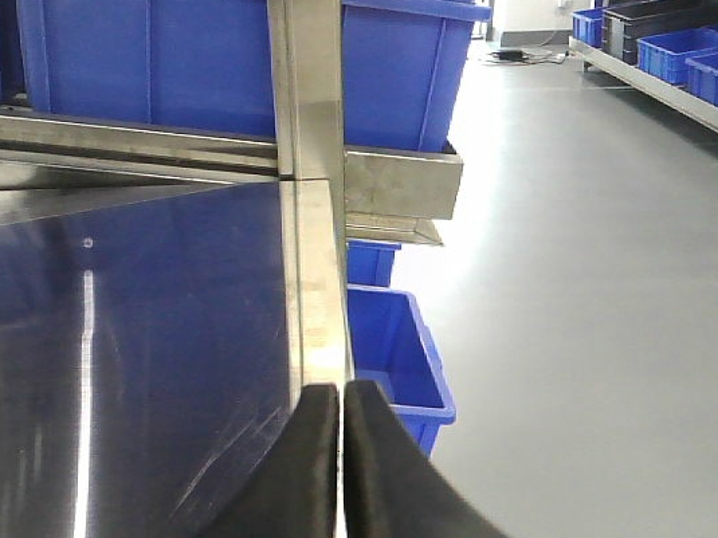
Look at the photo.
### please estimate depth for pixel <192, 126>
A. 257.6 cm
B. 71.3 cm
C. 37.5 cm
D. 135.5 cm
B.

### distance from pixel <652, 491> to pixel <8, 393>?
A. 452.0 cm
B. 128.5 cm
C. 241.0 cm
B.

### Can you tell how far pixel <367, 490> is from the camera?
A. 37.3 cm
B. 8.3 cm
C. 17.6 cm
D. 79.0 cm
B.

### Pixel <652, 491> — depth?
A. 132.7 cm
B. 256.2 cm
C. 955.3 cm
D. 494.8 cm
A.

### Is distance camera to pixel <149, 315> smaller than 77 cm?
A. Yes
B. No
A.

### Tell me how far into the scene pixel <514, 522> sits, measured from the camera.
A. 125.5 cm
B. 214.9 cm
A.

